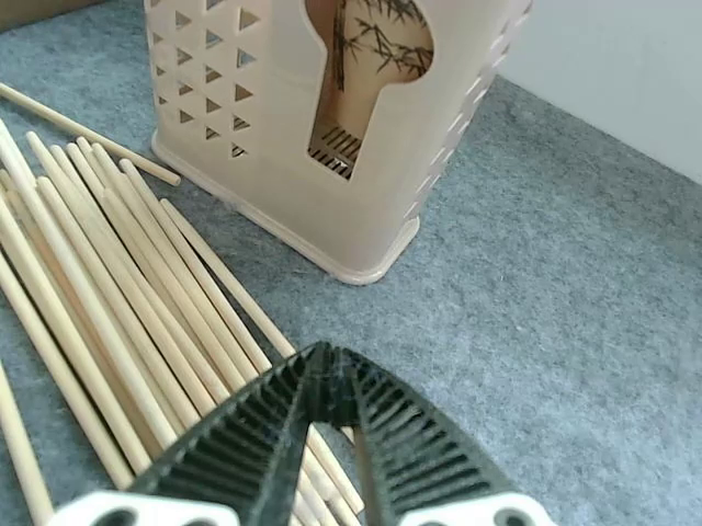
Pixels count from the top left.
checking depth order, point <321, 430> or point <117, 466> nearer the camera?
point <117, 466>
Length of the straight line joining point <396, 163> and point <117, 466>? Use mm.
~142 mm
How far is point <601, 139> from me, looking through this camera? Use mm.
~404 mm
